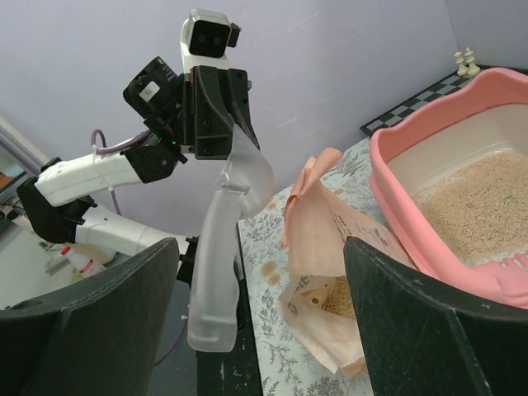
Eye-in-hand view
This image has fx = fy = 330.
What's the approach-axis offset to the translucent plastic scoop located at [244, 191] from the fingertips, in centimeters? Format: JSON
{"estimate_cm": 7.3}

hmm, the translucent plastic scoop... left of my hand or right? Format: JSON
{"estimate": "left"}

